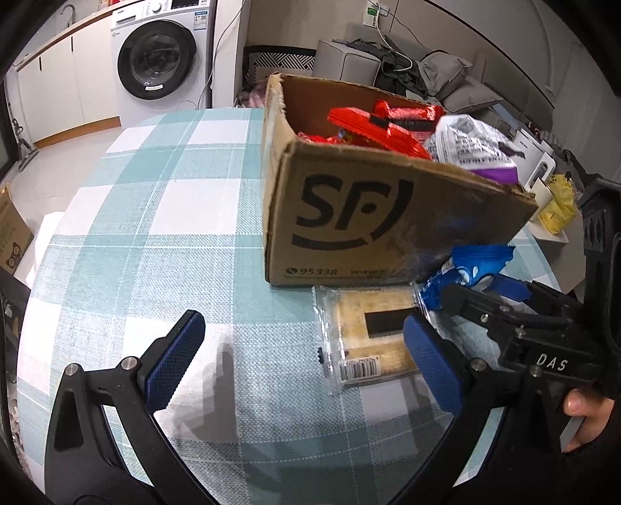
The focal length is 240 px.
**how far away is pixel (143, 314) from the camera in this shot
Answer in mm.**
144 mm

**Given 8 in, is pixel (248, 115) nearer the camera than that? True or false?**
false

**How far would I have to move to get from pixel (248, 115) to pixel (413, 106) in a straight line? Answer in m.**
0.289 m

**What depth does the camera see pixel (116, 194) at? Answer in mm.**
212 mm

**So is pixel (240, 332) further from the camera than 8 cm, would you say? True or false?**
true

